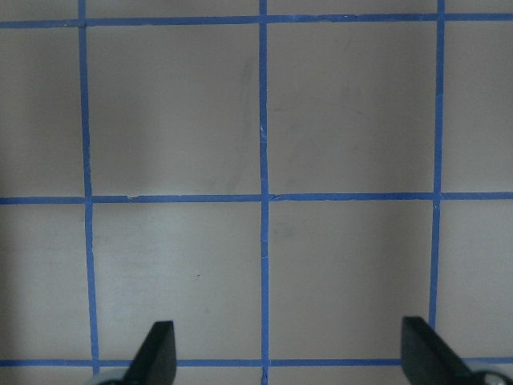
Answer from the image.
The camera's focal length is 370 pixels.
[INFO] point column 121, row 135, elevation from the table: 0 centimetres.
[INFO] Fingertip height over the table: 36 centimetres.
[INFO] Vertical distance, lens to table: 52 centimetres.
